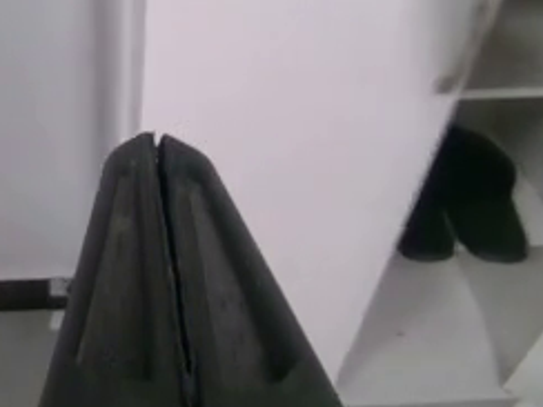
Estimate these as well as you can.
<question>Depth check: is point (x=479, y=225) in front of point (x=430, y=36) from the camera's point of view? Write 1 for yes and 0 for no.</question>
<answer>0</answer>
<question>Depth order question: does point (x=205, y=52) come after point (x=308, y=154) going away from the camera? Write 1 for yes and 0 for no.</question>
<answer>0</answer>
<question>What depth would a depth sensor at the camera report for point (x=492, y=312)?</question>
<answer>~102.7cm.</answer>
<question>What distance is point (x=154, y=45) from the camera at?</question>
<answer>~47.0cm.</answer>
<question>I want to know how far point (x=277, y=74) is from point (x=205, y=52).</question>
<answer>~5.6cm.</answer>
